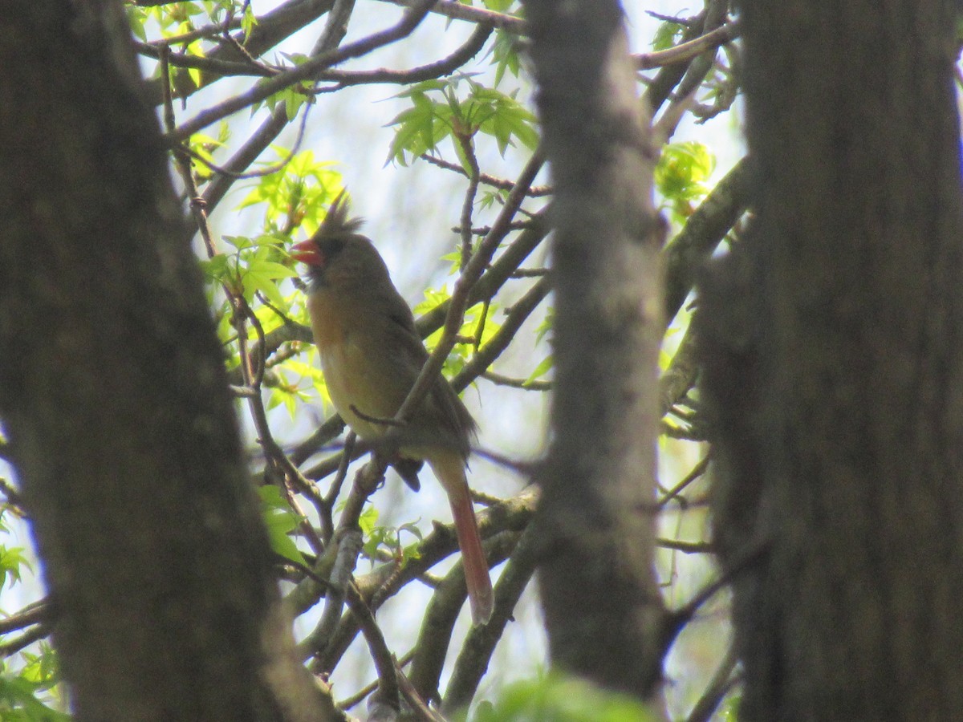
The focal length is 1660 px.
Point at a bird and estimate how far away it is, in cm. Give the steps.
Position in the image: (387, 375)
Opposite edges: (318, 229), (491, 610)
Span in the image = sqrt((491 - 318)**2 + (610 - 229)**2) = 418 px
Physical span ~ 21.0 cm
Depth = focal length * physical span / span in the image = 1660 * 21.0 / 418 = 83.4 cm
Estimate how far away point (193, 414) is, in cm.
40.0
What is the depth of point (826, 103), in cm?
38.7
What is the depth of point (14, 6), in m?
0.405
